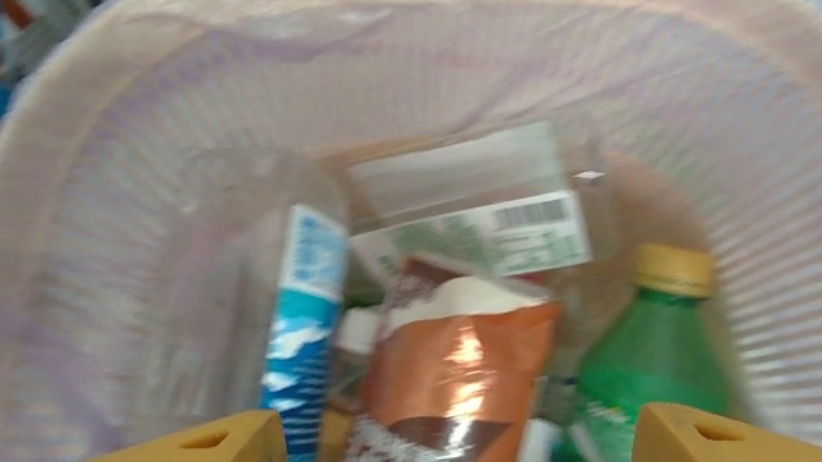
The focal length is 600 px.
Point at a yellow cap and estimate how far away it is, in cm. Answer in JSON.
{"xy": [673, 270], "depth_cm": 24.2}
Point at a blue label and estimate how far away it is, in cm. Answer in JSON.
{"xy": [313, 267], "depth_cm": 20.2}
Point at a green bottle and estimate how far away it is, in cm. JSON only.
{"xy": [653, 357], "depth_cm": 23.9}
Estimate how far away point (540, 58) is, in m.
0.211
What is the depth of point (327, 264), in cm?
20.6
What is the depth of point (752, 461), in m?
0.071
